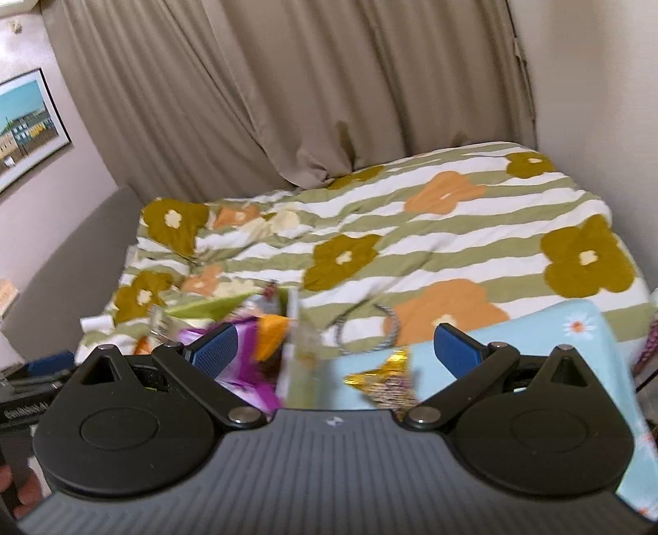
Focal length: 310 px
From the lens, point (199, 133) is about 127.6 cm away.
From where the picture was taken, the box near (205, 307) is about 42.6 cm away.
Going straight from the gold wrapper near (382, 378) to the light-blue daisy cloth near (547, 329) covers 24.0 cm.
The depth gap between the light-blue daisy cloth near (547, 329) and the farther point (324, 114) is 84.3 cm.
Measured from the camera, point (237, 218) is 121.1 cm away.
